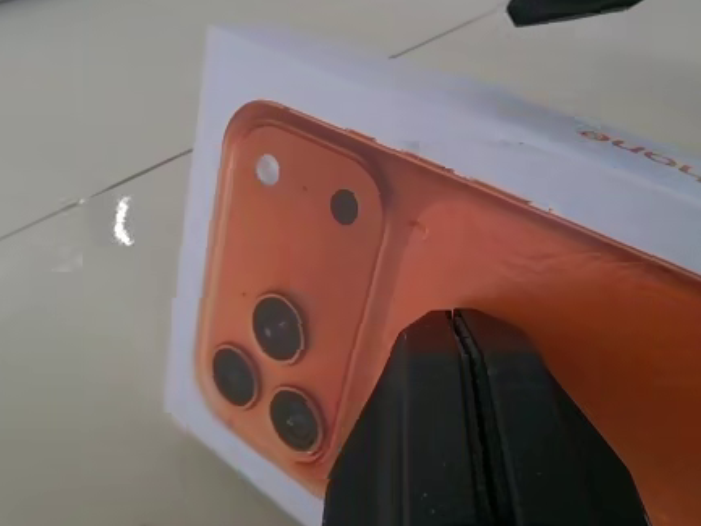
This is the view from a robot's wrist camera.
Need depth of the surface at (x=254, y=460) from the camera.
5.8 in
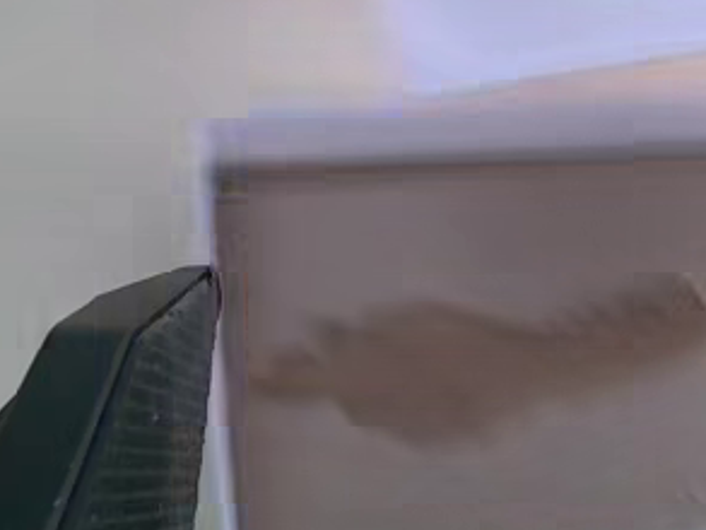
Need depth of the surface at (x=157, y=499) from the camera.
3.1 in
